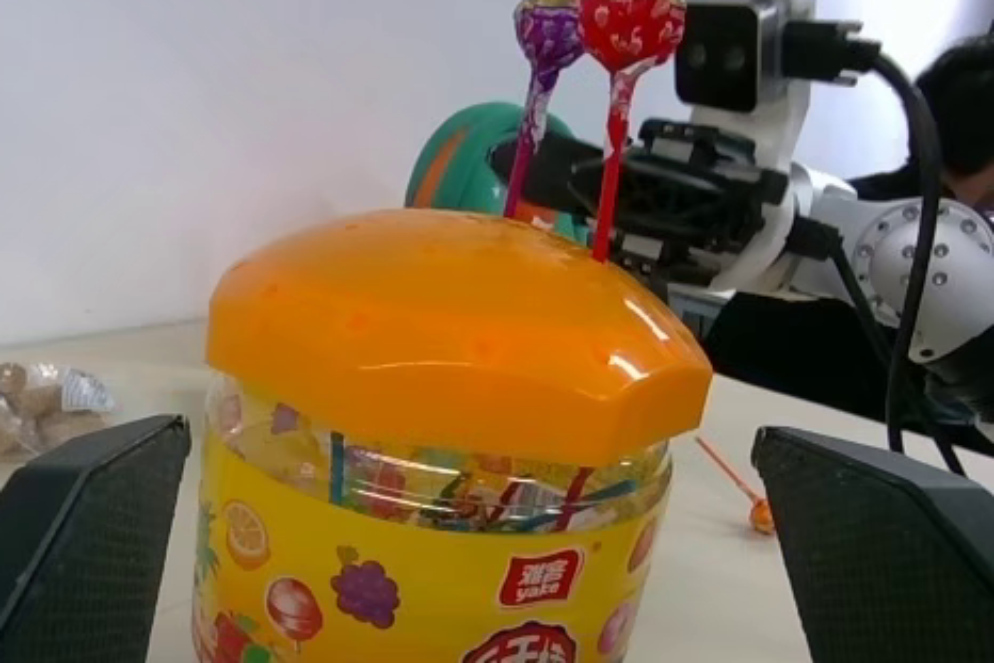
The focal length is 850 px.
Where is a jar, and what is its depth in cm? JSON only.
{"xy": [449, 399], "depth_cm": 17.6}
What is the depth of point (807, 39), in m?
0.30
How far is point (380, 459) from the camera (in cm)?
18.4
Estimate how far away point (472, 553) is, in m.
0.18
